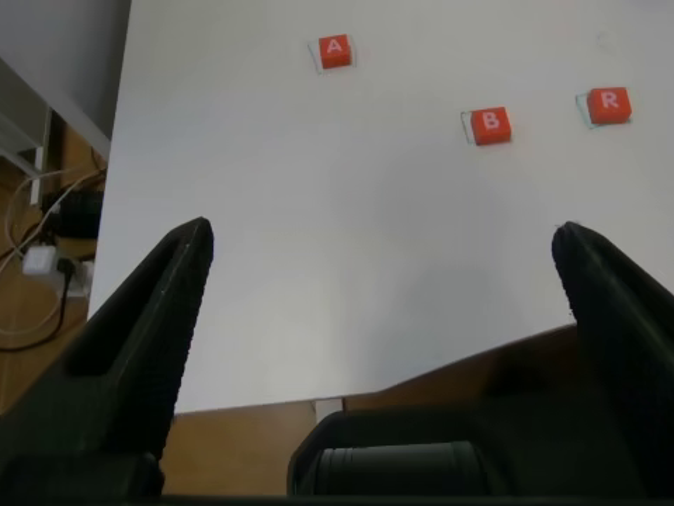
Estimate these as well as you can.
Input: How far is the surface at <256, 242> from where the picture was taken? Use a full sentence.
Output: The surface at <256, 242> is at a depth of 16.0 inches.
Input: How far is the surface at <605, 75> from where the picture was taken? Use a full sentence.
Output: The surface at <605, 75> is at a depth of 16.9 inches.
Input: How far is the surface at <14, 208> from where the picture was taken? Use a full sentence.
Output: The surface at <14, 208> is at a depth of 54.6 inches.
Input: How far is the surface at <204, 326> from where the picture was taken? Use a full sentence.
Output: The surface at <204, 326> is at a depth of 15.0 inches.
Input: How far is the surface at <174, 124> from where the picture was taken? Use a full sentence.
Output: The surface at <174, 124> is at a depth of 18.6 inches.
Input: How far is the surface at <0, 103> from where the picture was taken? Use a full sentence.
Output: The surface at <0, 103> is at a depth of 47.3 inches.
